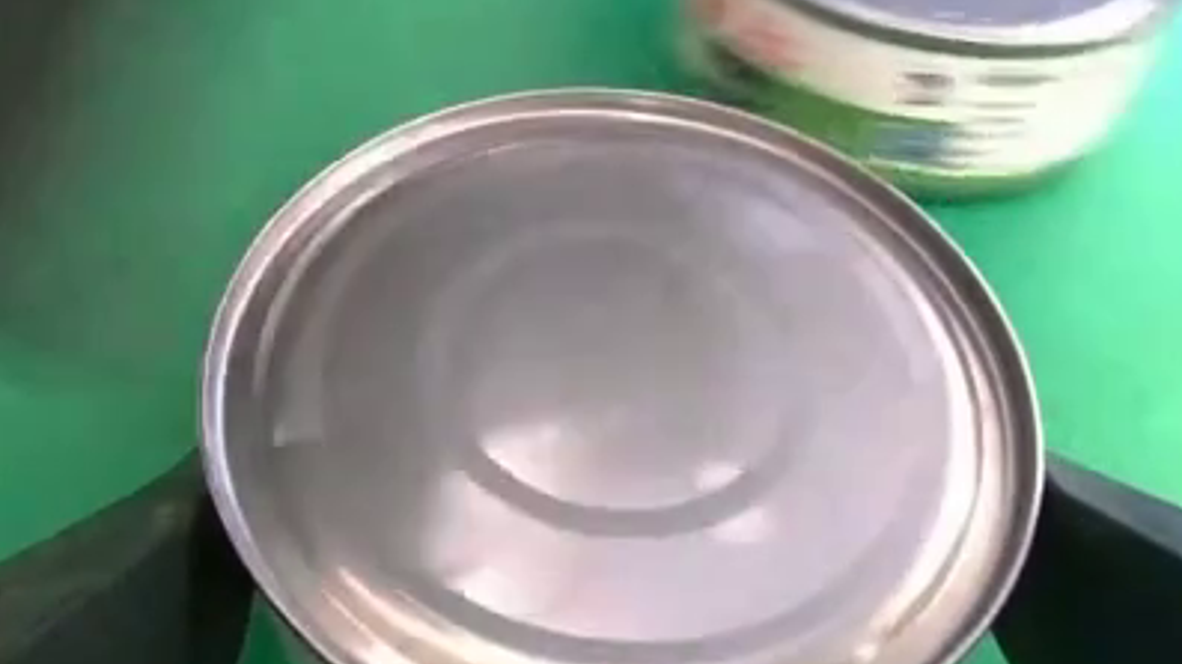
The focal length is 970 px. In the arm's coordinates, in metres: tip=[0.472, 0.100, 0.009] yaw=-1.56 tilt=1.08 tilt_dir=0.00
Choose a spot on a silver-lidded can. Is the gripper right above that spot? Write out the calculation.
Silver-lidded can: pixel (623, 424)
Where the gripper would land: (614, 483)
Error right in the picture ≈ 0.000 m
Error up in the picture ≈ -0.003 m
Picture right, in the arm's axes = (cos(yaw), sin(yaw)) = (cos(-1.56), sin(-1.56)) = (0.011, -1.000)
Picture up, in the arm's axes = (-sin(yaw), cos(yaw)) = (1.000, 0.011)
Move = error right * picture right + error up * picture up = 0.000 * (0.011, -1.000) + (-0.003) * (1.000, 0.011) = (-0.003, 0.000) m
Target = tip + move = (0.472, 0.100) + (-0.003, 0.000) = (0.469, 0.100) m
Length of the move = sqrt((-0.003)^2 + 0.000^2) = 0.003 m
Lined up (within 0.02 m)? 0.003 < 0.02, so yes
